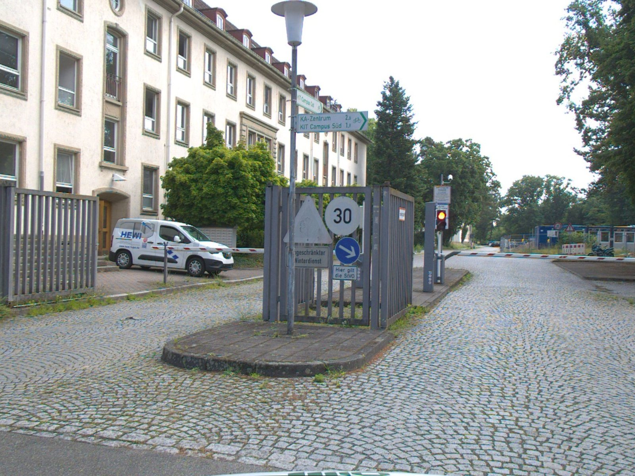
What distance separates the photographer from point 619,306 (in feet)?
51.2

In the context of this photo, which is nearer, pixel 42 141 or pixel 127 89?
pixel 42 141

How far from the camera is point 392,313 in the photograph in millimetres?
10393

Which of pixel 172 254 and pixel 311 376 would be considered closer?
pixel 311 376

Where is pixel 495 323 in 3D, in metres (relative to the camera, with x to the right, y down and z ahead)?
(3.21, 1.46, 11.63)

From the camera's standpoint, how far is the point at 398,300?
429 inches

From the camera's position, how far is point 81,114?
2485 centimetres

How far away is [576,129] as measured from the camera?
52623 mm

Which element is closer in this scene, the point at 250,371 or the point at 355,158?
the point at 250,371

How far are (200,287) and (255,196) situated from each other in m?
8.51

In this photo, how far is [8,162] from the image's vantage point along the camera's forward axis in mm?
22435

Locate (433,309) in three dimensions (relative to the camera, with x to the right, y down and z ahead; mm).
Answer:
(2404, 1414, 13389)

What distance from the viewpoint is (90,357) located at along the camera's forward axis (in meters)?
7.74

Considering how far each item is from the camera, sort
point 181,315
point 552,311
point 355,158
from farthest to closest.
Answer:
point 355,158, point 552,311, point 181,315

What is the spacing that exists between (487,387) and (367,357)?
4.66 feet

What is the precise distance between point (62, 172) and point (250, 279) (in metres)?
8.55

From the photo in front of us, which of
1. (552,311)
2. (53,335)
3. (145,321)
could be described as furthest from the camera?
(552,311)

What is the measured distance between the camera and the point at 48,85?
75.6ft

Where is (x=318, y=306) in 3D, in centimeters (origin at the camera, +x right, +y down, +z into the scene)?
(1, 133, 1297)

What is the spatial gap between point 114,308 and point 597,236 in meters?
63.6

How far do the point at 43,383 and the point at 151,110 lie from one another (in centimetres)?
3028

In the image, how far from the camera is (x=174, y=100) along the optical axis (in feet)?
104

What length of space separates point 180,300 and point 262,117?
95.8ft
